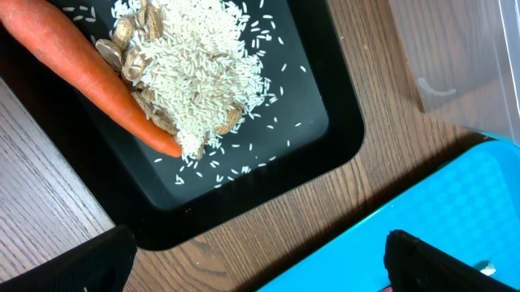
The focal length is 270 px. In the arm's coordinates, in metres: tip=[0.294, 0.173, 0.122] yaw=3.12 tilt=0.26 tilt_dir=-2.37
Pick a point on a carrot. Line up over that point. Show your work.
Carrot: at (35, 21)
Spot straight below the gripper: (232, 146)
Offset right in the image: about -0.110 m
Offset up in the image: about 0.086 m
Image right, in the arm's axes = (cos(yaw), sin(yaw)) = (cos(3.12), sin(3.12)) = (-1.000, 0.022)
Image up, in the arm's axes = (-sin(yaw), cos(yaw)) = (-0.022, -1.000)
Move = offset right * image right + offset up * image up = -0.110 * (-1.000, 0.022) + 0.086 * (-0.022, -1.000) = (0.108, -0.088) m
Goal = tip + move = (0.294, 0.173) + (0.108, -0.088) = (0.402, 0.085) m
Length of the move = sqrt(0.108^2 + (-0.088)^2) = 0.139 m
Lined up to begin with (within 0.02 m)? 0.139 >= 0.02, so no
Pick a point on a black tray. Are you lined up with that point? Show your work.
Black tray: at (168, 212)
Spot straight below the gripper: (232, 146)
Offset right in the image: about -0.055 m
Offset up in the image: about -0.055 m
Image right, in the arm's axes = (cos(yaw), sin(yaw)) = (cos(3.12), sin(3.12)) = (-1.000, 0.022)
Image up, in the arm's axes = (-sin(yaw), cos(yaw)) = (-0.022, -1.000)
Move = offset right * image right + offset up * image up = -0.055 * (-1.000, 0.022) + (-0.055) * (-0.022, -1.000) = (0.056, 0.054) m
Goal = tip + move = (0.294, 0.173) + (0.056, 0.054) = (0.350, 0.227) m
Length of the move = sqrt(0.056^2 + 0.054^2) = 0.078 m
Lined up (within 0.02 m)? 0.078 >= 0.02, so no
